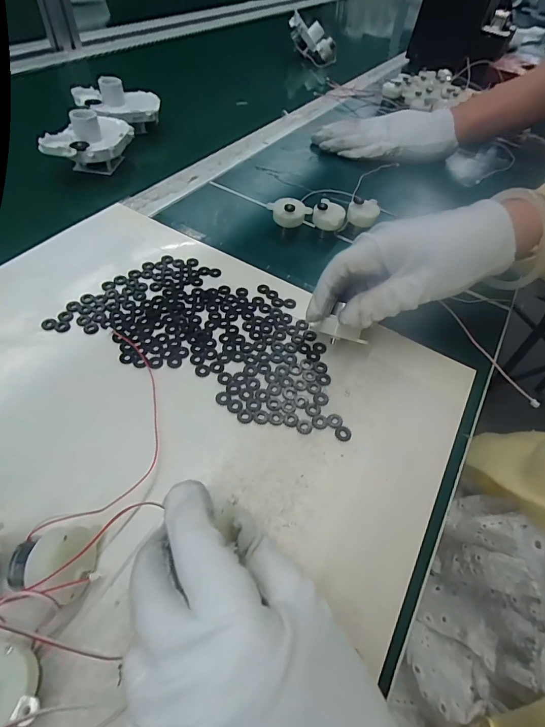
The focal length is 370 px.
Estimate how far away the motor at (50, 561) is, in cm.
17.8
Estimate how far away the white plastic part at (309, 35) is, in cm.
76.4
